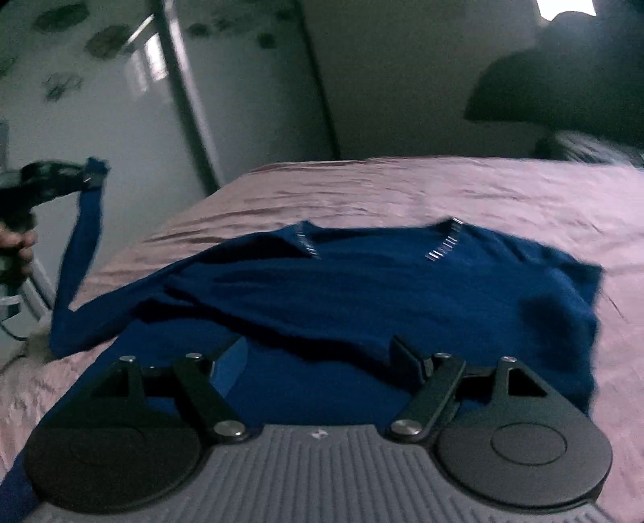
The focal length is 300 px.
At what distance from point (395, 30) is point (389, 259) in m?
1.357

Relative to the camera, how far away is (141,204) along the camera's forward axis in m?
0.824

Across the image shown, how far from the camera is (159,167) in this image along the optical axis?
2.805 feet

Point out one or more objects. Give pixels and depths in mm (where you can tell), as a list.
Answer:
- pink bedsheet [402, 188]: 459 mm
- pale glossy wardrobe door [100, 120]: 641 mm
- dark rounded headboard [564, 93]

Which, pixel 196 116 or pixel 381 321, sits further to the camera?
pixel 196 116

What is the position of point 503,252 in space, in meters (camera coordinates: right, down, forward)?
(0.179, -0.017, 0.253)

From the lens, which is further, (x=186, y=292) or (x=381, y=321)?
(x=186, y=292)

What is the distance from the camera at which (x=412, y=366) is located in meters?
0.104

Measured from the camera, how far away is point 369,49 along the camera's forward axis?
115.5 cm

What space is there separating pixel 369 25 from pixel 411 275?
143.7cm

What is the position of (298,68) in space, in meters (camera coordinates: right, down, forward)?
(-0.104, -1.010, 1.267)

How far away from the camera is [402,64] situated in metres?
1.125

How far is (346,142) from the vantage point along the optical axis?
1.545 metres

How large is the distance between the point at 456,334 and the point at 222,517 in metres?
0.195

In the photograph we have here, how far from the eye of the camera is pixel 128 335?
27.6cm

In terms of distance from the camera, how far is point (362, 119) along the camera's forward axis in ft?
4.644

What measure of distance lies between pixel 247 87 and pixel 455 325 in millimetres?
1236

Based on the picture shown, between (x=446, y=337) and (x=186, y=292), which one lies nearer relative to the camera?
(x=446, y=337)
